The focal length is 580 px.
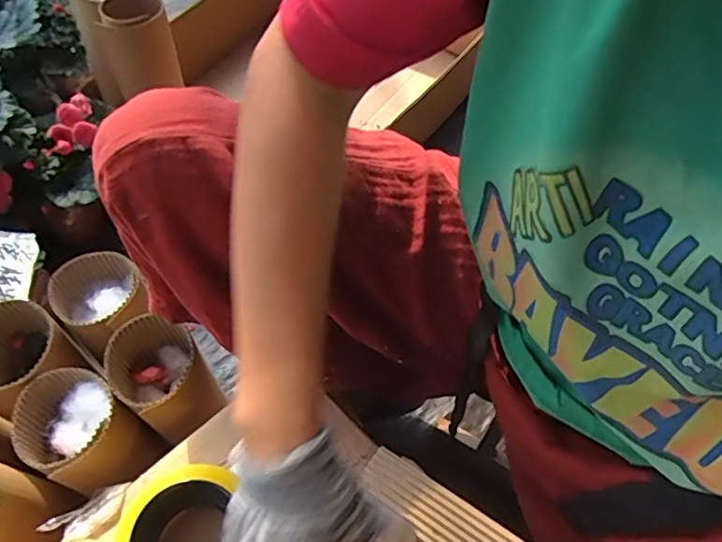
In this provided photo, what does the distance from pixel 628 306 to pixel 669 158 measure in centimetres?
6.9

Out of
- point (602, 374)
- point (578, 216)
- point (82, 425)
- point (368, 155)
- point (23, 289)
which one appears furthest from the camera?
point (23, 289)

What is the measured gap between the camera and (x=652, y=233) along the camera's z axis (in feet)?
0.773

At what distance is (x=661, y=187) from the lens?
0.746 feet

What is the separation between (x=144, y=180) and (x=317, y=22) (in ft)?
0.549

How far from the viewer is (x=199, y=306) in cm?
43.4

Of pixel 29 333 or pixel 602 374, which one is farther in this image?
pixel 29 333

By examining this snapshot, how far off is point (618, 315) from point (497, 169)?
0.296 feet

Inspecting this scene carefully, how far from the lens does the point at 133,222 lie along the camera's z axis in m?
0.395

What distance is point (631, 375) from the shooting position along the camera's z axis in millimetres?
269

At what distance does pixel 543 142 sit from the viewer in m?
0.243

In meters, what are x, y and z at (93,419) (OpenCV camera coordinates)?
(-0.239, 0.133, 0.521)

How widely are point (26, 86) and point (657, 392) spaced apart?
1030 millimetres

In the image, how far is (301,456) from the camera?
0.321m

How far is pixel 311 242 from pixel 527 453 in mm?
248

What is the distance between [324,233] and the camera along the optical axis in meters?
0.336

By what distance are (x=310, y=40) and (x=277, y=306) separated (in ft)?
0.462

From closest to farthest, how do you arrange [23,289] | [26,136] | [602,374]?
[602,374], [23,289], [26,136]

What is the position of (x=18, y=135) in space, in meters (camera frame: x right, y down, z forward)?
(-0.462, -0.182, 0.783)

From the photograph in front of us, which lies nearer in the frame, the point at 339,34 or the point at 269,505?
the point at 339,34

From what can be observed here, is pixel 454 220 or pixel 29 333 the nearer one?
pixel 454 220

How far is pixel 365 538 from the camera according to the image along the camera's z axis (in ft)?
1.135

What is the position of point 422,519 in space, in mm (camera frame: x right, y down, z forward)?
(47, 192, 450)
